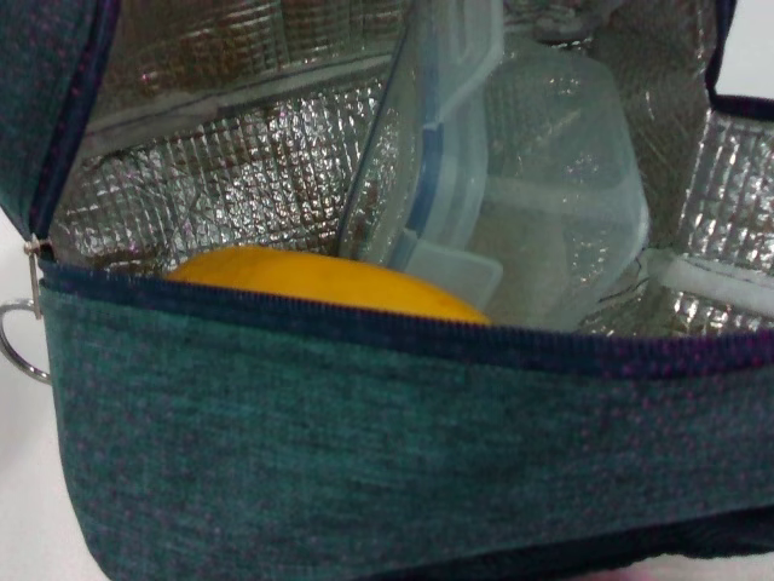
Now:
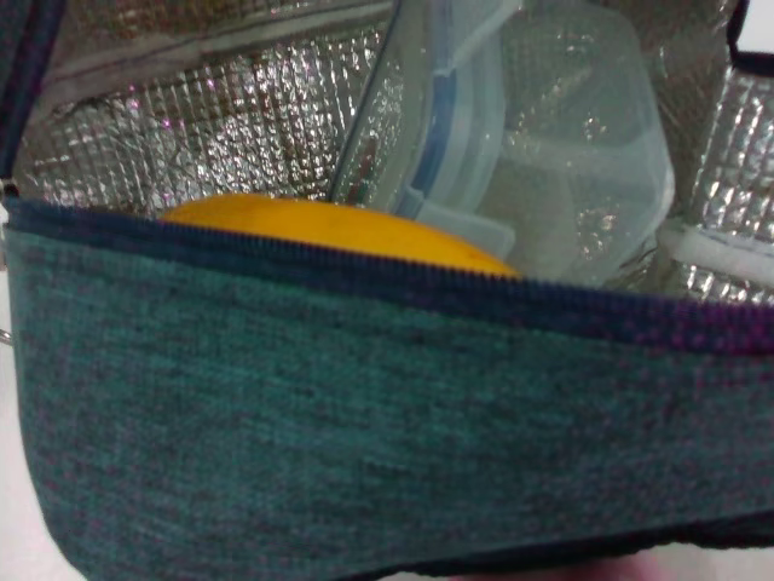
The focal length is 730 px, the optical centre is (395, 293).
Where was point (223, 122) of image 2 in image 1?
[239, 169]
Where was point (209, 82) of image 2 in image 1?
[226, 133]
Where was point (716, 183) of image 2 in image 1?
[700, 215]
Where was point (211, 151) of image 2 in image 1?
[228, 196]
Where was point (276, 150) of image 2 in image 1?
[288, 193]
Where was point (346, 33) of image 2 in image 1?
[351, 84]
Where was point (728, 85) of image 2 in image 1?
[709, 125]
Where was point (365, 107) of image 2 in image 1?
[369, 151]
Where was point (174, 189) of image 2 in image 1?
[195, 232]
